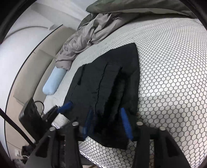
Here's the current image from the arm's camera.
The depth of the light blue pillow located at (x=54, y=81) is 793 mm.
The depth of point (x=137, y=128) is 68 mm.
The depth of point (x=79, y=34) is 814 mm.
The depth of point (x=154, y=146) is 50 mm.
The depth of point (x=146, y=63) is 191 mm.
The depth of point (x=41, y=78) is 1047 mm.
